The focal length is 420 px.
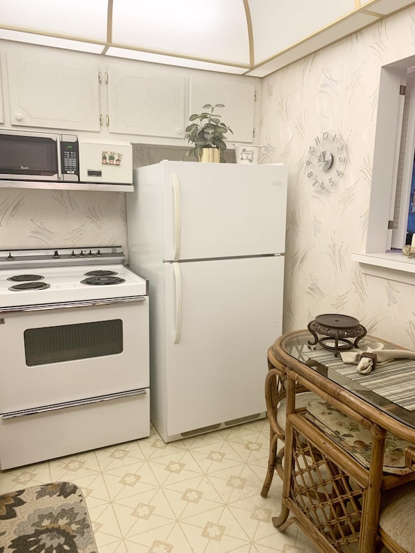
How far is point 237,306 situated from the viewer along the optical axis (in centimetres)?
242

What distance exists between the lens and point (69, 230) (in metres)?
2.71

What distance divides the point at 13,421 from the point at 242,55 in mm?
2428

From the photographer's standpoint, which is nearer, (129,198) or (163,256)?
(163,256)

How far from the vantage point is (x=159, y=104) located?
255 cm

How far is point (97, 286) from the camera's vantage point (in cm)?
216

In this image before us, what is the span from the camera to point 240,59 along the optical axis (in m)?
2.57

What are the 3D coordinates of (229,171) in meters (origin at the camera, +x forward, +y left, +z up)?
(2.24, -0.12, 0.56)

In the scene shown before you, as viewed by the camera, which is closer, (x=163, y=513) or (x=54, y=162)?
(x=163, y=513)

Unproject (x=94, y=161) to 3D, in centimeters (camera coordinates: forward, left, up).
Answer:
(234, 62, 64)

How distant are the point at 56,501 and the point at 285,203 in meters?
1.92

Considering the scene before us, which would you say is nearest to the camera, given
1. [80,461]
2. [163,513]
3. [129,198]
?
[163,513]

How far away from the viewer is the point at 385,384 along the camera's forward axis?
141cm

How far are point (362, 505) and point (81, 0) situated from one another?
255 cm

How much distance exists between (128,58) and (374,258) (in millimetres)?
1787

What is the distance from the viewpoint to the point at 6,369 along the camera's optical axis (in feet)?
6.77

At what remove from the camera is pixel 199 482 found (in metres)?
2.11

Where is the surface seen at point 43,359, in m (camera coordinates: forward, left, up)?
(2.15, 0.83, -0.42)

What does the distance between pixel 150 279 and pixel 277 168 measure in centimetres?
97

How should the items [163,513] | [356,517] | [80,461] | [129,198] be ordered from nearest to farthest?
1. [356,517]
2. [163,513]
3. [80,461]
4. [129,198]

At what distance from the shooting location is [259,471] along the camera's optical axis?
2.20m

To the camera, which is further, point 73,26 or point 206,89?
point 206,89

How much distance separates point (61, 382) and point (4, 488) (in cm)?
54
